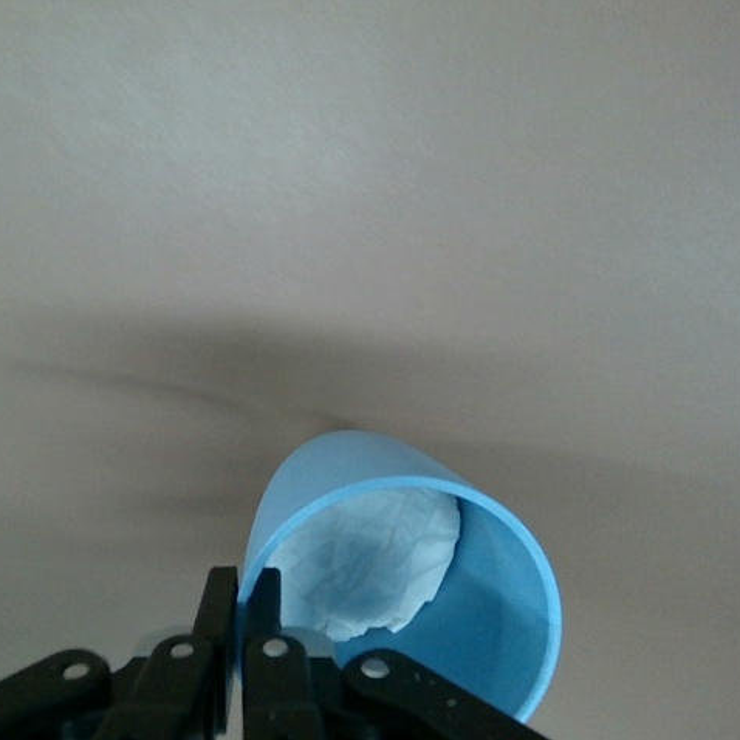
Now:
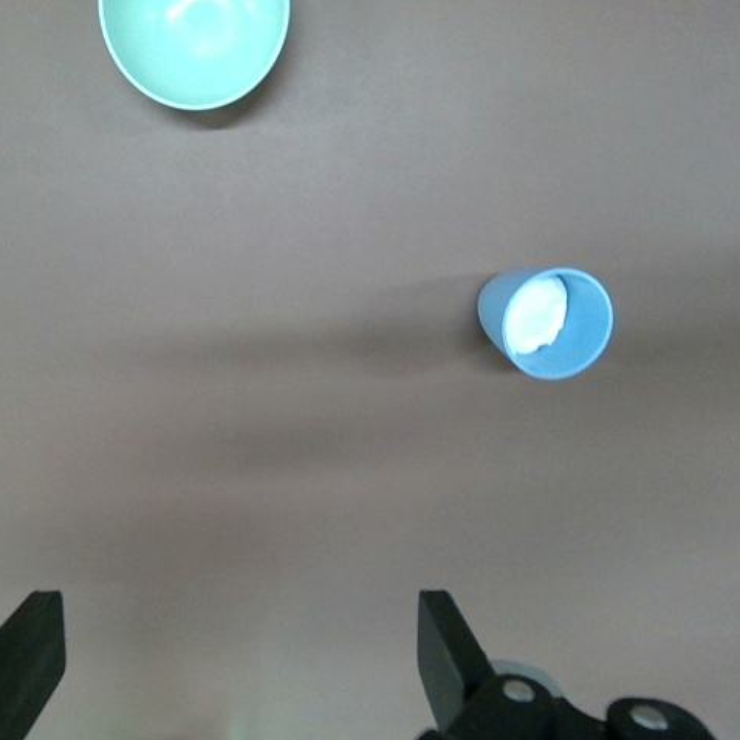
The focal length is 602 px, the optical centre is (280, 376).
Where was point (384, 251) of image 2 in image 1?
[179, 296]
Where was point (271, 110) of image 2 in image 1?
out of view
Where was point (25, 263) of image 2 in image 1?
out of view
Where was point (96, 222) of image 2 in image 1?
out of view
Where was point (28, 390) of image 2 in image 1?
out of view
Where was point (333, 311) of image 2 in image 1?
[65, 386]
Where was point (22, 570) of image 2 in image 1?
out of view
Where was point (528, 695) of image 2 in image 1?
on the gripper
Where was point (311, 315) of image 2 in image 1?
[22, 383]
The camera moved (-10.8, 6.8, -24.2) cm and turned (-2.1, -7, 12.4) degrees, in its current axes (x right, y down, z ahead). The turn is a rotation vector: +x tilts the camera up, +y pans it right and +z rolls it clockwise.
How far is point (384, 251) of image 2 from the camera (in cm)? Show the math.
Same point in image 1: (179, 296)
Lens distortion: small
With the camera's turn undone = (179, 296) rotated by (2.1, 7, -12.4) degrees = (236, 290)
Disparity in x = 236 − 384 = -148 px
Pixels from centre = 236 − 280 = -44 px
Depth = (focal length × move right − pixels from centre × move ahead) ÷ disparity = (602 × (-10.8) − (-44) × (-24.2)) ÷ (-148) = (-6501.6 − 1064.8) ÷ (-148) = -7566.4 ÷ (-148) = 51.1 cm
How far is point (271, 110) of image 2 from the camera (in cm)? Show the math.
Same point in image 1: out of view, so can't triangulate
Estimated depth ≈ 48.0 cm
